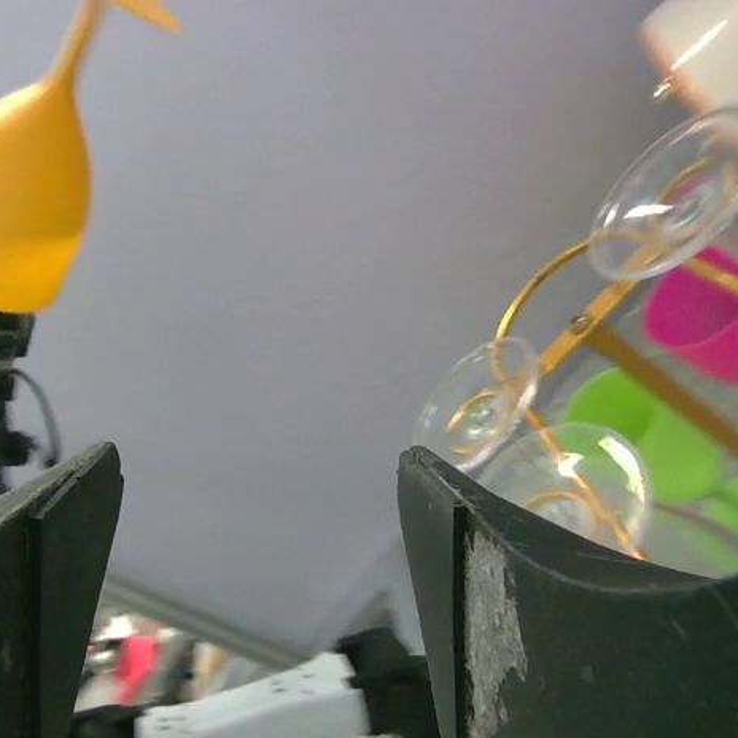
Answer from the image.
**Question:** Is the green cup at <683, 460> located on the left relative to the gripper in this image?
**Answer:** no

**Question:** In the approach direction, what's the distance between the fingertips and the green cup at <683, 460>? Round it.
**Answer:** Roughly 15 centimeters.

